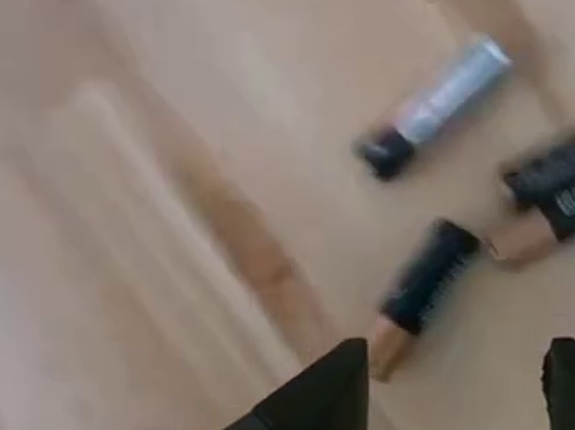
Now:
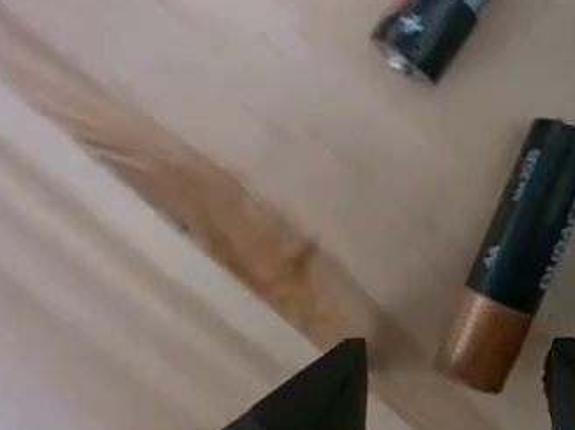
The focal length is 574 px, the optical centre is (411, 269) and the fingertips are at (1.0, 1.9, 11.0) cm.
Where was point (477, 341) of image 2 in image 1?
[380, 347]
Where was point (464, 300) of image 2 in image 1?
[377, 319]
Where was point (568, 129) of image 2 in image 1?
[456, 228]
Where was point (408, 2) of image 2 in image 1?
[377, 134]
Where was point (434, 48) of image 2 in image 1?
[389, 162]
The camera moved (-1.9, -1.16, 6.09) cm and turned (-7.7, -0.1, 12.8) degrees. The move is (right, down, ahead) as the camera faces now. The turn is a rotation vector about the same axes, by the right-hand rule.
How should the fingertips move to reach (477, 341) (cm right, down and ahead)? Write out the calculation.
Same point in image 1: (380, 347)
Lens distortion: small
Without the rotation = (380, 347) rotated by (7.7, 0.1, -12.8) degrees = (391, 275)
Parallax in x = 391 - 477 = -86 px
Pixels from centre = 391 - 411 = -20 px
Depth = (focal length · move right - pixels from centre · move ahead) / parallax = (574 · (-1.9) - (-20) · 6.09) / (-86) = (-1090.6 - (-121.8)) / (-86) = -968.8 / (-86) = 11.3 cm
Right of the camera = (x - centre x) · depth / focal length = (477 - 411) · 11.3 / 574 = 1.3 cm
Down from the camera = (y - centre y) · depth / focal length = (341 - 269) · 11.3 / 574 = 1.4 cm
From the fingertips = (right, down, depth) - fingertips = (1.3, 1.4, 11.3) - (1.0, 1.9, 11.0) = (0.3, -0.5, 0.3) cm
Would closing now pinch that exact spot? yes
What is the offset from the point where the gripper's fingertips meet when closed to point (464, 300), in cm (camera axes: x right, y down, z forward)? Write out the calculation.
Same point in image 1: (377, 319)
Lens distortion: small
Without the rotation = (377, 319) rotated by (7.7, 0.1, -12.8) degrees = (381, 249)
Parallax in x = 381 - 464 = -83 px
Pixels from centre = 381 - 411 = -30 px
Depth = (focal length · move right - pixels from centre · move ahead) / parallax = (574 · (-1.9) - (-30) · 6.09) / (-83) = (-1090.6 - (-182.7)) / (-83) = -907.9 / (-83) = 10.9 cm
Right of the camera = (x - centre x) · depth / focal length = (464 - 411) · 10.9 / 574 = 1.0 cm
Down from the camera = (y - centre y) · depth / focal length = (300 - 269) · 10.9 / 574 = 0.6 cm
From the fingertips = (right, down, depth) - fingertips = (1.0, 0.6, 10.9) - (1.0, 1.9, 11.0) = (0.0, -1.3, -0.1) cm
Would closing now pinch that exact spot? maybe
